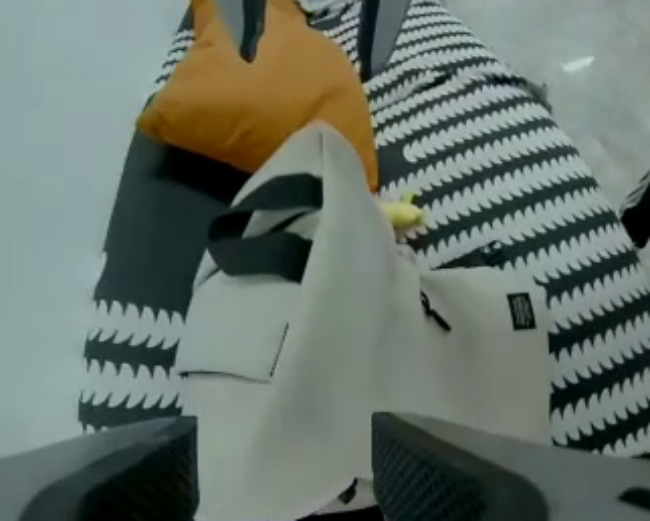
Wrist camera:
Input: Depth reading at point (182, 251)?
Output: 0.362 metres
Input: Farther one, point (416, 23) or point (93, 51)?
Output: point (416, 23)
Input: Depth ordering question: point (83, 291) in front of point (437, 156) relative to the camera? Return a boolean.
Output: true
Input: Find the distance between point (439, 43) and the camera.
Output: 0.677 metres
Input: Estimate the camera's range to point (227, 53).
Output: 0.421 metres
